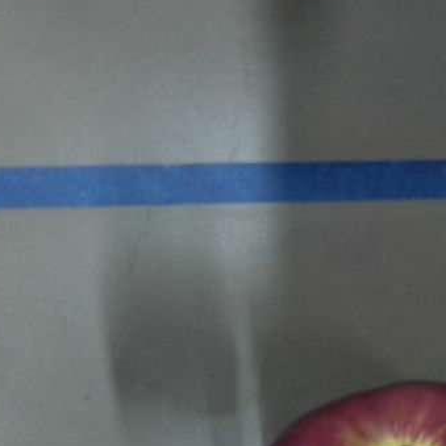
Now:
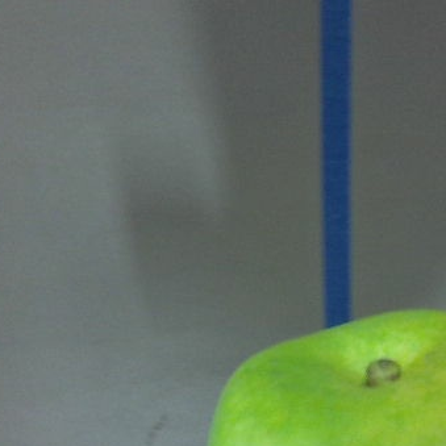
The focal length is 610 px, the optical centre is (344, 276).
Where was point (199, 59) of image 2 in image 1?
out of view
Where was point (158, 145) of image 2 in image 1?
out of view
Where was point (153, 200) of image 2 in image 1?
out of view
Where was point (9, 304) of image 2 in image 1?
out of view
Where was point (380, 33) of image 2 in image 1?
out of view
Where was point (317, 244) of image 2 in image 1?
out of view
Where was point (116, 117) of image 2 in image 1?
out of view
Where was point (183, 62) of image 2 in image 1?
out of view
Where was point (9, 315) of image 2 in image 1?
out of view
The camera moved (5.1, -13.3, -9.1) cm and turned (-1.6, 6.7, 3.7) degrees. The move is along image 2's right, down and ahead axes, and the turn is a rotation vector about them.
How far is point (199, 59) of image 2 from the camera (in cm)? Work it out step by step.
In image 1: out of view, so can't triangulate
Depth ≈ 19.0 cm
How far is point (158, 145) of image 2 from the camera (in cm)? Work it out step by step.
In image 1: out of view, so can't triangulate
Depth ≈ 19.5 cm
